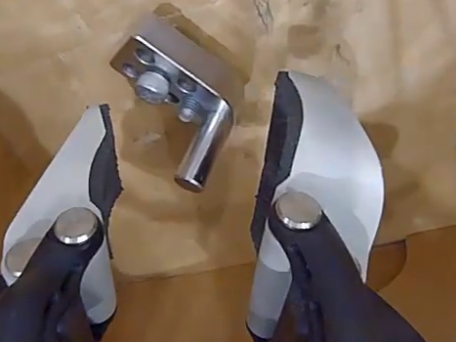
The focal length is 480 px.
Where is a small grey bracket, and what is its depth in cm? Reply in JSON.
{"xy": [165, 66], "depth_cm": 13.5}
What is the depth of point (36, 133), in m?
0.174
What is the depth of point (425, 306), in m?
0.148
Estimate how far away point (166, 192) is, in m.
0.181
